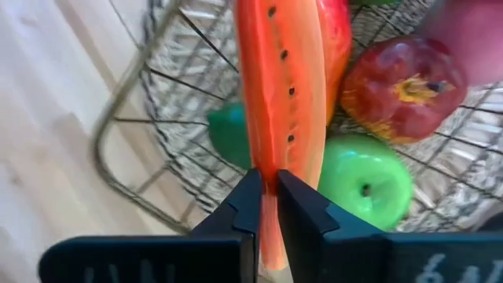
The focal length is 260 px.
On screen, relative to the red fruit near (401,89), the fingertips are lower.
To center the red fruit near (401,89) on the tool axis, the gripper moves 3 in to the right and 1 in up.
